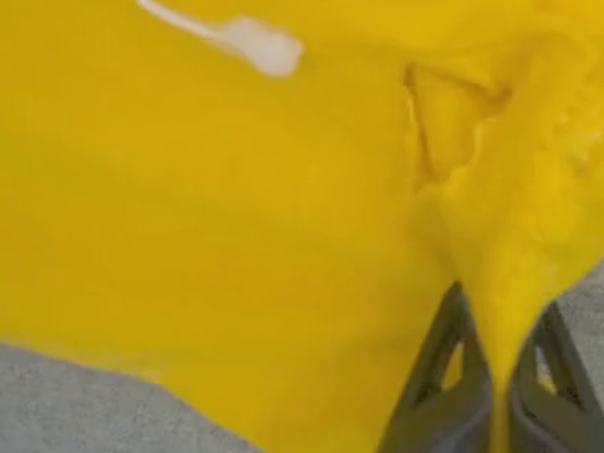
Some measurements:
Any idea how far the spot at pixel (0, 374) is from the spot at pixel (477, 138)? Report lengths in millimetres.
Approximately 110 millimetres.
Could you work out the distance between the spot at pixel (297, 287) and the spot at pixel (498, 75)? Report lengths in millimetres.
Approximately 50 millimetres.
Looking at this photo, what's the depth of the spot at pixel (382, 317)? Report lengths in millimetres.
Approximately 119 millimetres.
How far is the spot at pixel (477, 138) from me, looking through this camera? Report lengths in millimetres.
Approximately 98 millimetres.
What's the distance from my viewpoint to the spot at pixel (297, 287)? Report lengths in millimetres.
Approximately 123 millimetres.
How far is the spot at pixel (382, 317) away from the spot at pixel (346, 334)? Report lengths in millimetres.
Approximately 8 millimetres.
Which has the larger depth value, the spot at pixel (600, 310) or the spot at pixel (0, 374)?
The spot at pixel (0, 374).
